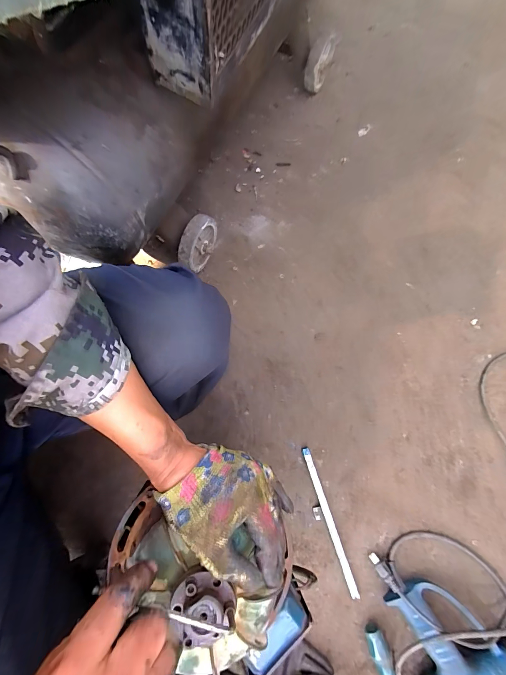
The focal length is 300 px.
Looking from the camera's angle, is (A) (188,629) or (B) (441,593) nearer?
(A) (188,629)

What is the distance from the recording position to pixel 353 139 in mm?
738

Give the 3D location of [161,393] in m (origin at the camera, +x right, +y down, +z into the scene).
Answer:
(-0.105, 0.062, 0.327)

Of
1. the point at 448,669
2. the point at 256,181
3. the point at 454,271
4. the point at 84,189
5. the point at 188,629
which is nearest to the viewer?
the point at 188,629

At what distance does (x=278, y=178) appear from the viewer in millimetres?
734

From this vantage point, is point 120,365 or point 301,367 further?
point 301,367

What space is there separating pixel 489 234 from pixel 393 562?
69.5 cm

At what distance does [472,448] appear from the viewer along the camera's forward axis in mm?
586

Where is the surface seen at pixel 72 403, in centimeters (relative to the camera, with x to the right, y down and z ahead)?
(-15.7, 5.6, 24.9)

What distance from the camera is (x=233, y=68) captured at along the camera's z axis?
0.36 meters

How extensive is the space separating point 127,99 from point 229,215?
1.230 ft

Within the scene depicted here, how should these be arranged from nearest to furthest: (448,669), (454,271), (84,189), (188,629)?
(188,629) → (84,189) → (448,669) → (454,271)

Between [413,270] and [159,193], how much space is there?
54.0cm

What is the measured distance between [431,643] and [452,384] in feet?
1.40

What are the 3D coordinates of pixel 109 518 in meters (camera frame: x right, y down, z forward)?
(-0.273, 0.336, 0.542)

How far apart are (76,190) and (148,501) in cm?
37.0

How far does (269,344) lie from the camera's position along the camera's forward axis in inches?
25.06

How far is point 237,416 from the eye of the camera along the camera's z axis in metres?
0.60

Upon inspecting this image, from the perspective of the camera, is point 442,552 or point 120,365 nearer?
point 120,365

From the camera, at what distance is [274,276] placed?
66.9 centimetres

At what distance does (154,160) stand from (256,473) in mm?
414

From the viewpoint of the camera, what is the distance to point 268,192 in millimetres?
723

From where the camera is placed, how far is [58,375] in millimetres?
223
